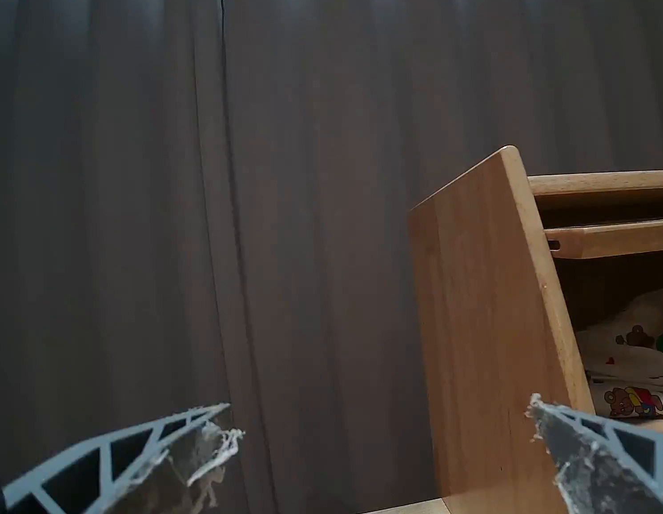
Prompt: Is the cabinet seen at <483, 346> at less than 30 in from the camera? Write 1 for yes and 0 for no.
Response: 1

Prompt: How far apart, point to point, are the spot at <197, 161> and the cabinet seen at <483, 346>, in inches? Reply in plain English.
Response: The spot at <197, 161> and the cabinet seen at <483, 346> are 36.7 in apart.

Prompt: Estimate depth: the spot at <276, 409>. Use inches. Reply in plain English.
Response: The range from the camera to the spot at <276, 409> is 41.7 in.

